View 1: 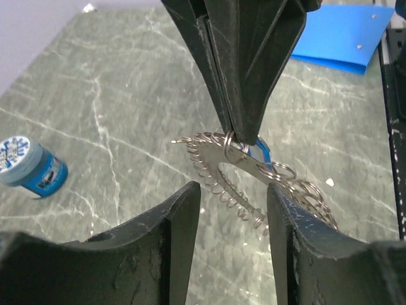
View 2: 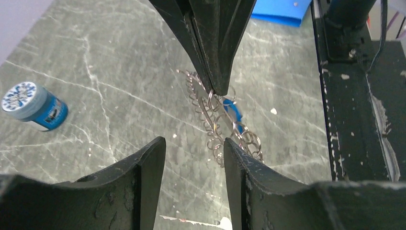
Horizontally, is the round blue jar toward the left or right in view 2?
Left.
